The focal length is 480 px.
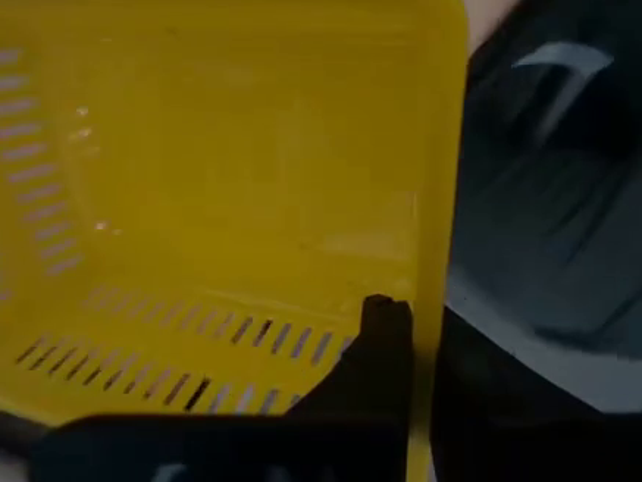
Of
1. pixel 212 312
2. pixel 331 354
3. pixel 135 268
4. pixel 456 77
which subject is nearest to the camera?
pixel 456 77

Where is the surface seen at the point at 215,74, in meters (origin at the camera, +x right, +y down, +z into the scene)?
(-0.041, -0.065, 0.192)

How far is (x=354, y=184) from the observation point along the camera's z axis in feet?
0.622

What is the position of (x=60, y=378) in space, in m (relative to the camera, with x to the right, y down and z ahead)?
(-0.097, 0.052, 0.190)

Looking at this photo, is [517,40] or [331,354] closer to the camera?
[331,354]

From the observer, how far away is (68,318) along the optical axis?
0.712 feet

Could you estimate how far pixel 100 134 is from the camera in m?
0.222

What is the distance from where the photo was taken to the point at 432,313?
0.282 ft

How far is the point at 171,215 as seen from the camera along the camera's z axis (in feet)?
0.739

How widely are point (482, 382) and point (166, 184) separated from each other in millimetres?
186

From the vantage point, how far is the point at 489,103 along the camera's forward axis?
0.283 m

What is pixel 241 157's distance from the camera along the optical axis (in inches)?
7.98

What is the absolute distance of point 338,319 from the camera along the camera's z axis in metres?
0.205

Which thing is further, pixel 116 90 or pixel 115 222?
pixel 115 222

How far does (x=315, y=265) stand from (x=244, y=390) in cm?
5.9

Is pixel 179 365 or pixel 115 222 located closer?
pixel 179 365

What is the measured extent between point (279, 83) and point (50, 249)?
0.127 meters

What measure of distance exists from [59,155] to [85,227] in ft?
0.114

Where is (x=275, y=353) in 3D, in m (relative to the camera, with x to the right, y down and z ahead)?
(-0.018, 0.045, 0.194)

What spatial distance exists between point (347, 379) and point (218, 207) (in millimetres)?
160

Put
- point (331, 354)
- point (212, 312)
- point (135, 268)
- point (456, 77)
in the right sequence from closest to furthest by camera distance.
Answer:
point (456, 77) → point (331, 354) → point (212, 312) → point (135, 268)

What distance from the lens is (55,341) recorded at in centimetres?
20.6

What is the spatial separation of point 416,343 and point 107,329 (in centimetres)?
16.6
